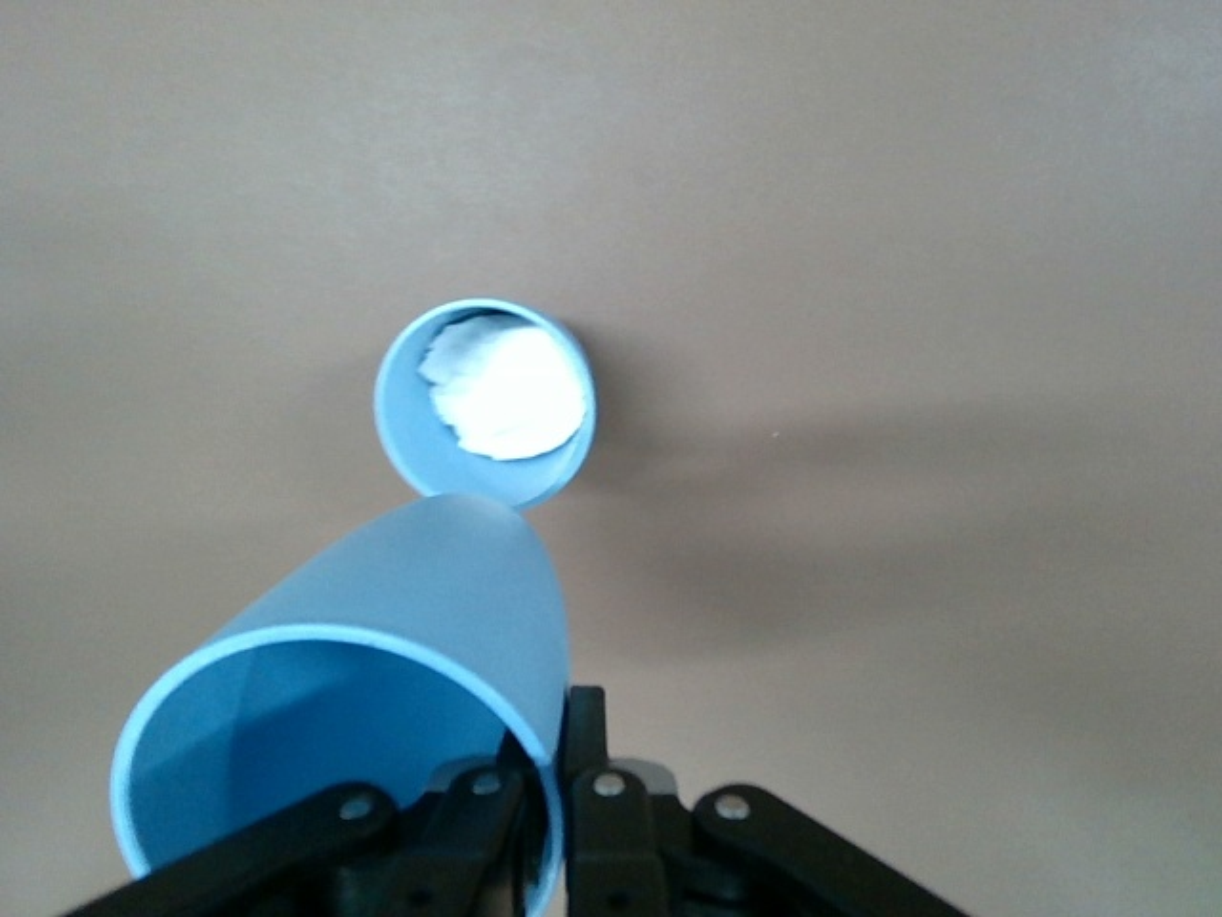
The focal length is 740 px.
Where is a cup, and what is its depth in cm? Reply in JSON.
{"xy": [231, 730], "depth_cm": 15.7}
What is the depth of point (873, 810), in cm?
42.1
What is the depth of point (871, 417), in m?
0.367
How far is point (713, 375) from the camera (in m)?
0.364
